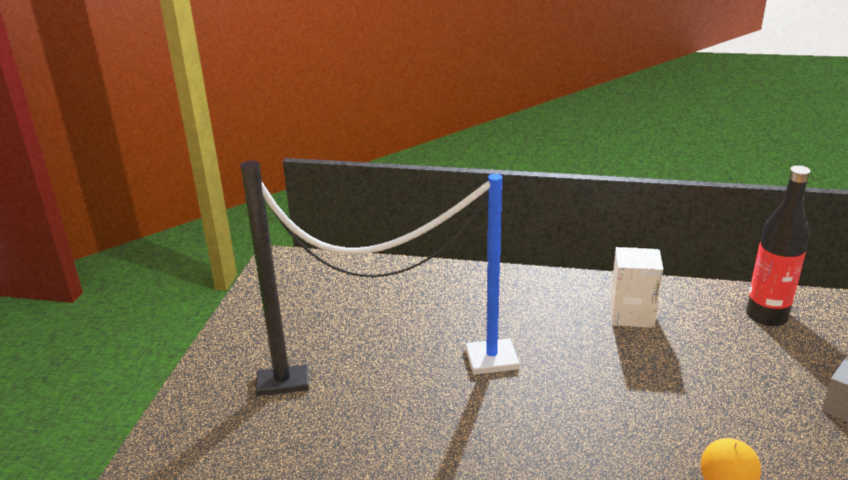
In this image, is the box at x=635, y=287 over 110 cm away from the camera? Answer yes or no.
Answer: yes
In this image, is the spot at pixel x=475, y=342 over 90 cm away from the camera? Answer yes or no.
Answer: yes
In this image, is the bottle at x=780, y=255 over 60 cm away from the camera? Answer yes or no.
Answer: yes
In this image, is the spot at pixel x=505, y=351 over 200 cm away from the camera? Answer yes or no.
Answer: no
In this image, is the spot at pixel x=121, y=30 over 200 cm away from the camera? Answer yes or no.
Answer: yes
In this image, is the spot at pixel x=657, y=82 over 1100 cm away from the camera? Answer yes or no.
Answer: no
Is distance camera to the spot at pixel x=130, y=141 smaller than 790 cm? Answer yes or no.
Answer: yes
Who's farther from the camera here, the spot at pixel x=606, y=37 or the spot at pixel x=264, y=219?
Answer: the spot at pixel x=606, y=37
